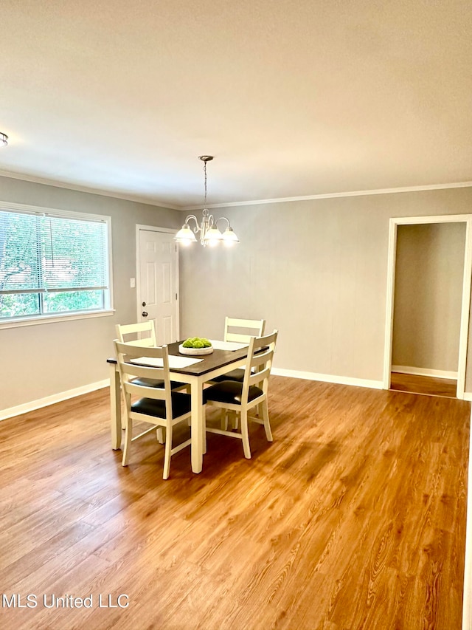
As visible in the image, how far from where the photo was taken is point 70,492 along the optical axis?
105 inches

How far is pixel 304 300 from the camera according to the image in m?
5.41

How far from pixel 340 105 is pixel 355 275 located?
3.01 metres

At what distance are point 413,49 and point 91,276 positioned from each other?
4.11 m

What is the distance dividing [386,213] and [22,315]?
4266 millimetres

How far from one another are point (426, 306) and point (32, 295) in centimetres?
507

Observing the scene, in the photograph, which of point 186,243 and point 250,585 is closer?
point 250,585

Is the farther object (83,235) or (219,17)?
(83,235)

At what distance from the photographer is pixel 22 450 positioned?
3.26m

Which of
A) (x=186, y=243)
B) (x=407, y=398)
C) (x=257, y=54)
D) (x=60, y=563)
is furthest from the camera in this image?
(x=407, y=398)

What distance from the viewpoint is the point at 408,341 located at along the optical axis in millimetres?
5840

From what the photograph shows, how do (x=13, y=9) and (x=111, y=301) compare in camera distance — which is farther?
(x=111, y=301)

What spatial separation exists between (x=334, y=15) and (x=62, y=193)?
3.78m

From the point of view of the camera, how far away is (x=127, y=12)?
4.73ft

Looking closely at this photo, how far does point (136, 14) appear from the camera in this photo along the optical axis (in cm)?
145

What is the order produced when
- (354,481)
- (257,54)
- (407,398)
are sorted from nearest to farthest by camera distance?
(257,54) < (354,481) < (407,398)

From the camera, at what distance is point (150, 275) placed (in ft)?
18.9

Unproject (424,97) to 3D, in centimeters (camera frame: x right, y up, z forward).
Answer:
(102, 118, 215)

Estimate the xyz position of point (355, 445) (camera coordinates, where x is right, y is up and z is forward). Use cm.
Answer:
(102, -112, 341)

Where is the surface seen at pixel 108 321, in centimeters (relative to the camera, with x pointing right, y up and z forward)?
(-163, -9, 509)

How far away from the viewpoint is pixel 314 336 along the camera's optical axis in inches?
211

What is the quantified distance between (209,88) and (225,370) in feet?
6.38

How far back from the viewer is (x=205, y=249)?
6.12m
